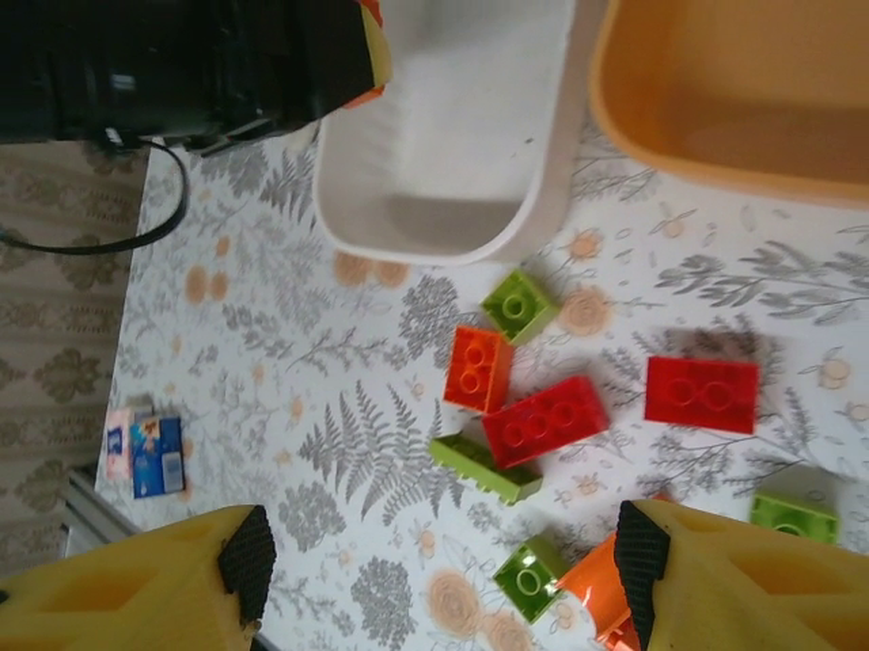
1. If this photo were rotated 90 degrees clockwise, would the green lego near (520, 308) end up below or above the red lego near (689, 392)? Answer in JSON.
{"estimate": "above"}
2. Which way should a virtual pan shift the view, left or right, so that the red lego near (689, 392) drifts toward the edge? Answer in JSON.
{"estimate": "left"}
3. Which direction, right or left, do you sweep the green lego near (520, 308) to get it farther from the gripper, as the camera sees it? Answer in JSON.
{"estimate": "right"}
